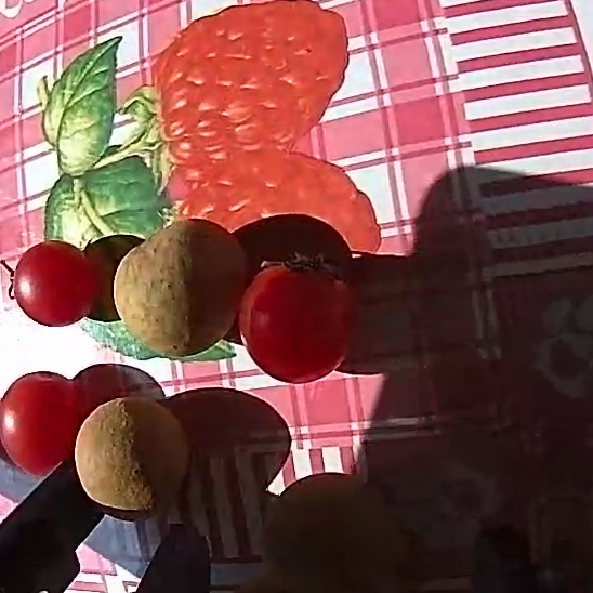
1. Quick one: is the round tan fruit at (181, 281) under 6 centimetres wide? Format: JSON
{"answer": true}
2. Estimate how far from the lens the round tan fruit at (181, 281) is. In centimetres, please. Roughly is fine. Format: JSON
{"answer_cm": 12}
